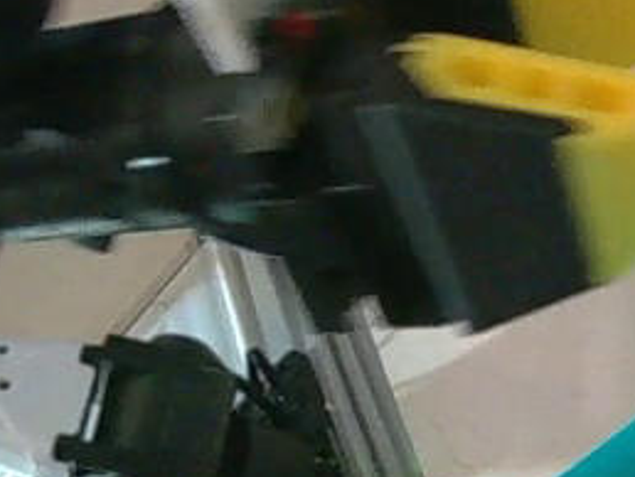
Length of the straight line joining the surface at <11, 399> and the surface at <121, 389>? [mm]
Around 48 mm.
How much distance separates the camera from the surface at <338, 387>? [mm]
Around 578 mm.
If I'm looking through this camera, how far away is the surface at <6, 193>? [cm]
Around 25.8 cm.
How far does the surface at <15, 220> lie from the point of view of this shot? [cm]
Around 26.5 cm.
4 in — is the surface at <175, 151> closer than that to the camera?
No.
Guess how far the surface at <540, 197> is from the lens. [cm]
Around 17.2 cm.
